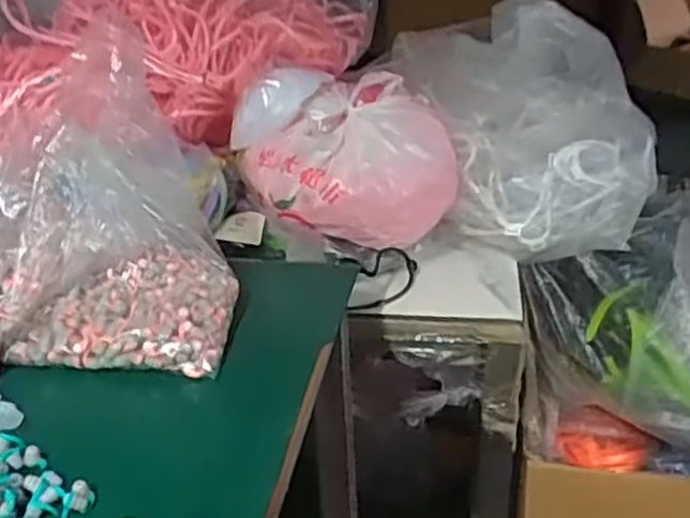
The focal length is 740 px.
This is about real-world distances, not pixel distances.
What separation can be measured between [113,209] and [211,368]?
0.176m

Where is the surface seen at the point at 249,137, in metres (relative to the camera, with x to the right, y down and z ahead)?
(-0.116, -0.148, 0.893)

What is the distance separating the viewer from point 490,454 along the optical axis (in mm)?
1010

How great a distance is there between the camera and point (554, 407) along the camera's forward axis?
938 mm

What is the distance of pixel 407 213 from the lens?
866 mm

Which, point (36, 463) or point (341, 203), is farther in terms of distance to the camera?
point (341, 203)

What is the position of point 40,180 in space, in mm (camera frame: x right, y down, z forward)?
(-263, -68, 634)

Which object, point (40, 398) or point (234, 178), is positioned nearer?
point (40, 398)

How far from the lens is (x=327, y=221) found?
2.758ft

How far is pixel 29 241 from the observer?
24.91 inches

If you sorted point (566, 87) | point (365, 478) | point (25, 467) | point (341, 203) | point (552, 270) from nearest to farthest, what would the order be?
point (25, 467) → point (341, 203) → point (552, 270) → point (566, 87) → point (365, 478)

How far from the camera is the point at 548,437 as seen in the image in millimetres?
948

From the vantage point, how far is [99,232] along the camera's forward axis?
66.5 cm

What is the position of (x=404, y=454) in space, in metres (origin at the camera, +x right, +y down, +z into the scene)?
(0.120, 0.395, 1.485)

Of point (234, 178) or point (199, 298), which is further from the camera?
point (234, 178)

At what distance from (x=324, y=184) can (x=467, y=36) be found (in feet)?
1.201

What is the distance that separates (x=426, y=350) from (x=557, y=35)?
0.429 meters

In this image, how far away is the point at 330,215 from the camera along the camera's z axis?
83.5cm

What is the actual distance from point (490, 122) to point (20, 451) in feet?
2.463

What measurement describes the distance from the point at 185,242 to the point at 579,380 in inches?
21.22

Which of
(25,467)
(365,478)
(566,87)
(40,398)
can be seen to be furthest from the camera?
(365,478)

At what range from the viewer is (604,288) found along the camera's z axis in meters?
0.896

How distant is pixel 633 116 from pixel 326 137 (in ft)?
1.742
